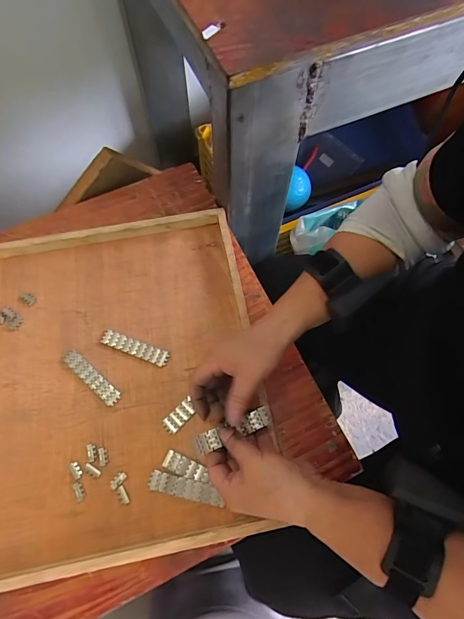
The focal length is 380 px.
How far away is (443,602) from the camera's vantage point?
0.262 m

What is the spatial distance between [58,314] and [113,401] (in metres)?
0.141

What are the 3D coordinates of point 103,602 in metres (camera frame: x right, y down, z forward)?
(-0.132, 0.301, 0.387)

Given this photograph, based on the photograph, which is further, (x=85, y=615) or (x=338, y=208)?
(x=338, y=208)

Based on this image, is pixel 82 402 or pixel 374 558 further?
pixel 82 402

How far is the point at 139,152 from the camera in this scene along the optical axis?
1.020 m

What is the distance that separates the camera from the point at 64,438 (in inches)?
17.26

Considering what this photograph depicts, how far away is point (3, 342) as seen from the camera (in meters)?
0.481

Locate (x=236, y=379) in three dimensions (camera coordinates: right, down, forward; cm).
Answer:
(0.5, 6.9, 37.3)

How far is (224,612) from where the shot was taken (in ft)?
2.012

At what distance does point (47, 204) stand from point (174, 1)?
809mm

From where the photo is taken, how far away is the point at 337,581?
0.392 m

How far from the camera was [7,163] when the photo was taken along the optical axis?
90.8 cm

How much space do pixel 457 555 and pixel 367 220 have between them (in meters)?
0.295

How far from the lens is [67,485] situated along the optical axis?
421mm

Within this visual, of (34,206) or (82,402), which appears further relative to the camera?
(34,206)

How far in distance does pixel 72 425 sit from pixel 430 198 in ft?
1.478

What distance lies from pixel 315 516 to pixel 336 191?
75.3 cm

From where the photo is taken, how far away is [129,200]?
576 mm

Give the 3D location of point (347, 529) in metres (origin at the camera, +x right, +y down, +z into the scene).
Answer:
(0.091, 0.173, 0.297)

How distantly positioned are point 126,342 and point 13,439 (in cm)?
16.7

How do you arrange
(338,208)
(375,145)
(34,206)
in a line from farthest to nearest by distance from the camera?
(34,206)
(375,145)
(338,208)

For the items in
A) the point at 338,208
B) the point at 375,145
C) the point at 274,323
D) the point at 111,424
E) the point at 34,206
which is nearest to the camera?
the point at 274,323
